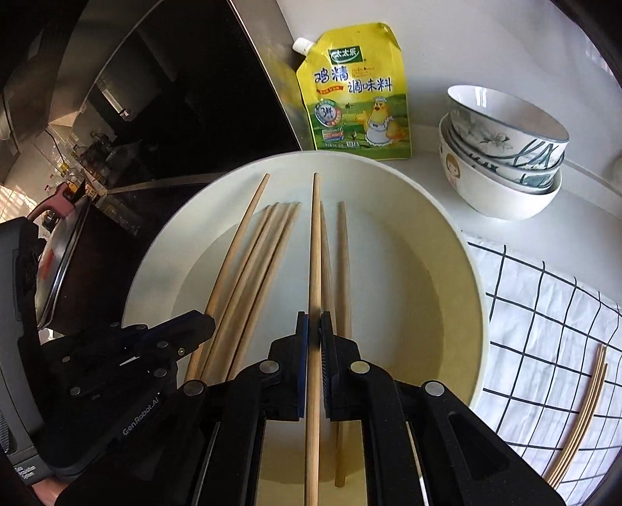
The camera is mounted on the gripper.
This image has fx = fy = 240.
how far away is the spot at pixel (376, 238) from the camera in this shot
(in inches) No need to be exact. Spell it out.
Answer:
Eight inches
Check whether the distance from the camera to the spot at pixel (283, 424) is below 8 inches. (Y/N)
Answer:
Y
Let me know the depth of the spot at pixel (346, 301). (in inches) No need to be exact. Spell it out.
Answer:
Seven inches
